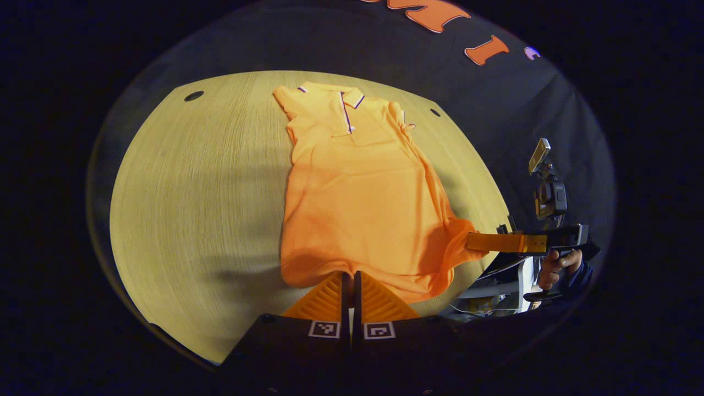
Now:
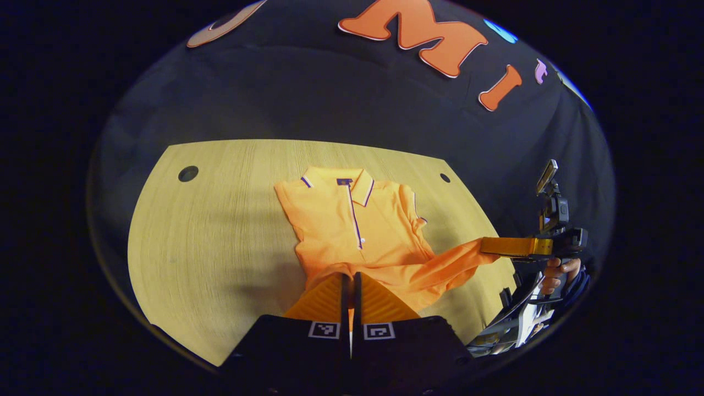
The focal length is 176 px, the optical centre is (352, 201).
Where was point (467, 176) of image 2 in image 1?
[458, 117]
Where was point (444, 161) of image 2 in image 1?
[434, 102]
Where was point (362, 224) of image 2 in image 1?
[353, 118]
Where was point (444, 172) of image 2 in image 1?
[434, 108]
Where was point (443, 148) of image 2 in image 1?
[433, 90]
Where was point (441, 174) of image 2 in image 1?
[431, 109]
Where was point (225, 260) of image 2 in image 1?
[218, 140]
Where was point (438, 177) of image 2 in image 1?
[428, 111]
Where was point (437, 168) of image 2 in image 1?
[427, 104]
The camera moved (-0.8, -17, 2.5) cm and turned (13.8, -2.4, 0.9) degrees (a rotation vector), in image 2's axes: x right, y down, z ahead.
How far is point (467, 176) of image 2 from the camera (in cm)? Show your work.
In image 1: (458, 117)
Lens distortion: too large to triangulate
Estimated depth ~ 71.4 cm
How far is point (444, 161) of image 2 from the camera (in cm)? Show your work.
In image 1: (434, 102)
Lens distortion: too large to triangulate
Estimated depth ~ 75.0 cm
